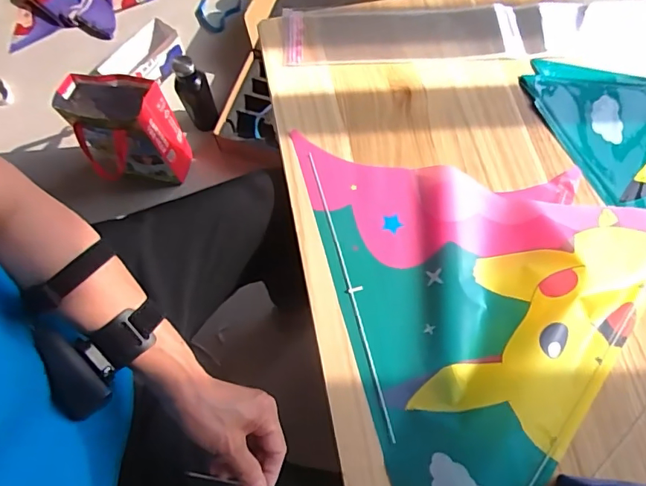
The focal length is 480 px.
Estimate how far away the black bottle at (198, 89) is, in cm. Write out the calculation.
Edge pixels: (182, 55), (207, 131)
Real size ≈ 19.0 cm
Size in pixels = √((207 − 182)² + (131 − 55)²) = 80 px
Depth = focal length × real size ÷ size in pixels = 480 × 19.0 ÷ 80 = 114.0 cm
